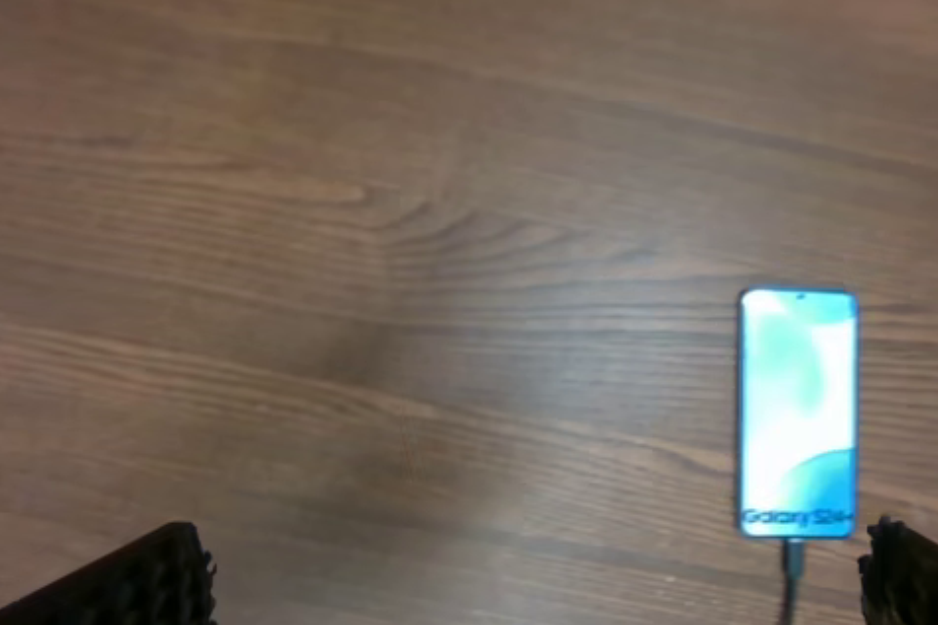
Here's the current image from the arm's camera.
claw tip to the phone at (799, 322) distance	0.361m
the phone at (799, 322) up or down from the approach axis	down
